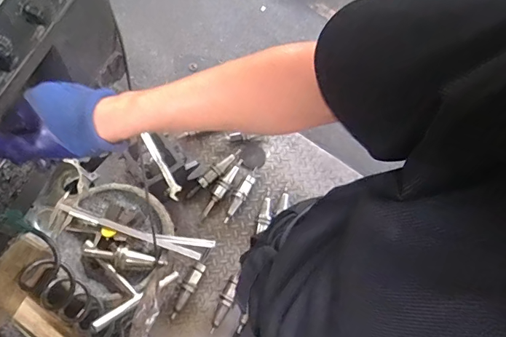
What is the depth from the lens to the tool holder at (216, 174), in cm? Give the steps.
Edge pixels: (186, 197), (239, 150)
Physical size parallel to the image plane ≈ 25.2 cm
Apparent size = √((239 - 186)² + (197 - 150)²) = 71 px
Focal length ≈ 420 px
Distance from the camera = focal length × physical size / apparent size = 420 × 25.2 / 71 = 149.1 cm
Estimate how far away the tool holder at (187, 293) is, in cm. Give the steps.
Edge pixels: (201, 262), (171, 319)
Physical size parallel to the image plane ≈ 20.7 cm
Apparent size = √((201 - 171)² + (319 - 262)²) = 64 px
Distance from the camera = focal length × physical size / apparent size = 420 × 20.7 / 64 = 135.8 cm
